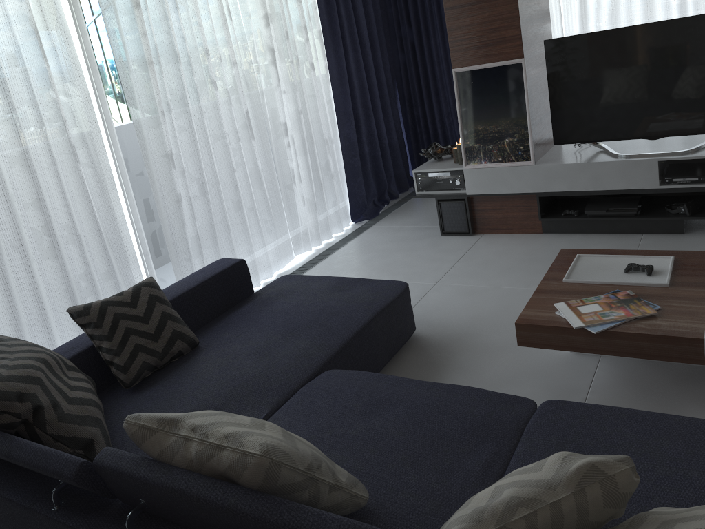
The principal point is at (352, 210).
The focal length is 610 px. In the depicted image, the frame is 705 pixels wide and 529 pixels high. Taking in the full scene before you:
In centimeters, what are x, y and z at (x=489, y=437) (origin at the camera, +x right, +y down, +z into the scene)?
(40, 66, 178)

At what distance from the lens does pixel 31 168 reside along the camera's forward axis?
9.50 ft

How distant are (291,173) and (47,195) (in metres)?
1.84

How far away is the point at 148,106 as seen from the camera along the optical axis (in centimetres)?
348

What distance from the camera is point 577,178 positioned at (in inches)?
155

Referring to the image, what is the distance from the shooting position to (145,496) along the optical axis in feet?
4.78

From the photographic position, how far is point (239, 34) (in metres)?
4.12

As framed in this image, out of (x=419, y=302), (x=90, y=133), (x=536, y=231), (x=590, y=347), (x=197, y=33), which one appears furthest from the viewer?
(x=536, y=231)

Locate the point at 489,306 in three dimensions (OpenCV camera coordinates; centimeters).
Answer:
(74, 52, 330)

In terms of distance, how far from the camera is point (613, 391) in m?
2.38

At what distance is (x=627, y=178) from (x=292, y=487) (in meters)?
3.17

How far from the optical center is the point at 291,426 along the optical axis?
6.55 ft

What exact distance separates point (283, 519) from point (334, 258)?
3.33 m

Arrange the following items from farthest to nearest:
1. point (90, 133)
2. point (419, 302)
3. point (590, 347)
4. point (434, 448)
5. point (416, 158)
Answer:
point (416, 158)
point (419, 302)
point (90, 133)
point (590, 347)
point (434, 448)

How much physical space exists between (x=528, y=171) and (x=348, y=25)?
7.05 ft

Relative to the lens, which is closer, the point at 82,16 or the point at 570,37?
the point at 82,16

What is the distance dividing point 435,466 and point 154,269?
245cm

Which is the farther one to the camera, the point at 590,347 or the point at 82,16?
the point at 82,16

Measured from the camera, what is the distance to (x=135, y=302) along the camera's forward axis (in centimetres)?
258

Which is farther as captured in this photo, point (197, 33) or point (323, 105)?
point (323, 105)

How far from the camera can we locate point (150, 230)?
3.74 meters

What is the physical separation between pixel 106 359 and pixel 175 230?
4.28 ft

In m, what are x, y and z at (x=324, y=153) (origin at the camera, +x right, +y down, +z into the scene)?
(-0.23, -0.46, 4.93)
